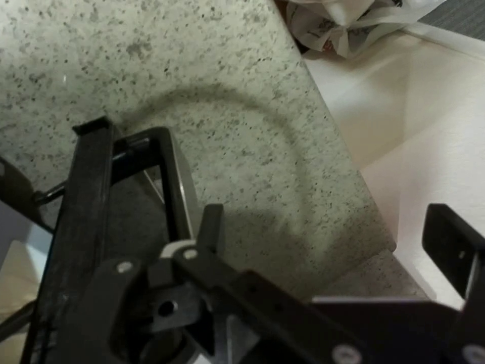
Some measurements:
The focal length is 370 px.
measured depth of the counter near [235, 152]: 36.5 centimeters
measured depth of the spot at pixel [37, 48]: 28.1 centimeters
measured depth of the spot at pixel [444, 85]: 71.7 centimeters
